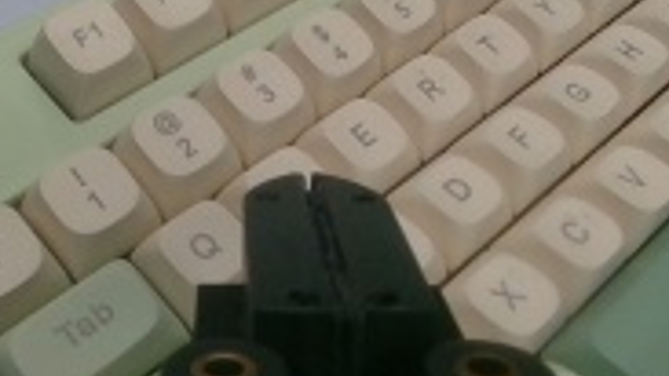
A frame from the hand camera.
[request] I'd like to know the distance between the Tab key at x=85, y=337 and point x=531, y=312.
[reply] 7.1 centimeters
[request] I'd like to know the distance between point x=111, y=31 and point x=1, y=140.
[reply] 2.9 centimeters
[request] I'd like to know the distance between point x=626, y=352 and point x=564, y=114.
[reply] 4.9 centimeters
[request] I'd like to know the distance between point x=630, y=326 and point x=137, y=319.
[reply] 8.0 centimeters
